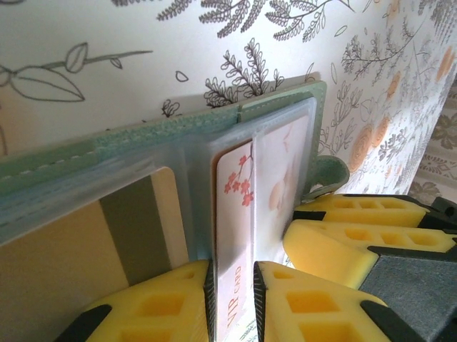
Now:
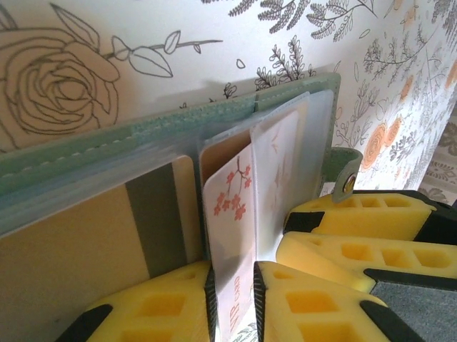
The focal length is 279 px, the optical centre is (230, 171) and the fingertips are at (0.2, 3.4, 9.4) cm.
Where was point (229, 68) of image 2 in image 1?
[166, 82]
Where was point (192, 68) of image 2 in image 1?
[112, 87]
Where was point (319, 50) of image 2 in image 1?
[286, 53]
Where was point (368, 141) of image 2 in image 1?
[353, 144]
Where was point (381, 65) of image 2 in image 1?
[363, 64]
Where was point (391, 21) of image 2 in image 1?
[372, 15]
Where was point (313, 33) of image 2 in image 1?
[276, 33]
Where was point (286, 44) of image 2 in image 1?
[242, 49]
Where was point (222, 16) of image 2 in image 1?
[148, 20]
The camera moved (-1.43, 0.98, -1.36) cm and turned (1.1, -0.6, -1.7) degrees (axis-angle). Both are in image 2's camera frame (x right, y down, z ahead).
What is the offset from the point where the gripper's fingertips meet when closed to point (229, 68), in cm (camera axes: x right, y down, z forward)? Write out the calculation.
Match in image 1: (166, 82)
Lens distortion: small
With the camera's turn undone = (166, 82) rotated by (-1.1, 0.6, 1.7) degrees = (172, 86)
Parallax in x = 172 - 229 = -57 px
Pixels from centre = 172 - 230 = -58 px
Depth = (focal length * move right - pixels from centre * move ahead) / parallax = (279 * (-1.43) - (-58) * (-1.36)) / (-57) = (-398.97 - 78.88) / (-57) = -477.85 / (-57) = 8.4 cm
Right of the camera = (x - centre x) * depth / focal length = (229 - 230) * 8.4 / 279 = 0.0 cm
Down from the camera = (y - centre y) * depth / focal length = (68 - 171) * 8.4 / 279 = -3.1 cm
Offset = (right, down, depth) - fingertips = (0.0, -3.1, 8.4) - (0.2, 3.4, 9.4) = (-0.2, -6.5, -1.0) cm
Is that point where the fingertips would close? no
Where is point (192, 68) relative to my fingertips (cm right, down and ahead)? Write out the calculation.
Match in image 1: (112, 87)
Lens distortion: small
With the camera's turn undone = (112, 87) rotated by (-1.1, 0.6, 1.7) degrees = (119, 90)
Parallax in x = 119 - 192 = -73 px
Pixels from centre = 119 - 230 = -111 px
Depth = (focal length * move right - pixels from centre * move ahead) / parallax = (279 * (-1.43) - (-111) * (-1.36)) / (-73) = (-398.97 - 150.96) / (-73) = -549.93 / (-73) = 7.5 cm
Right of the camera = (x - centre x) * depth / focal length = (192 - 230) * 7.5 / 279 = -1.0 cm
Down from the camera = (y - centre y) * depth / focal length = (68 - 171) * 7.5 / 279 = -2.8 cm
Offset = (right, down, depth) - fingertips = (-1.0, -2.8, 7.5) - (0.2, 3.4, 9.4) = (-1.2, -6.2, -1.9) cm
Is that point where the fingertips would close? no
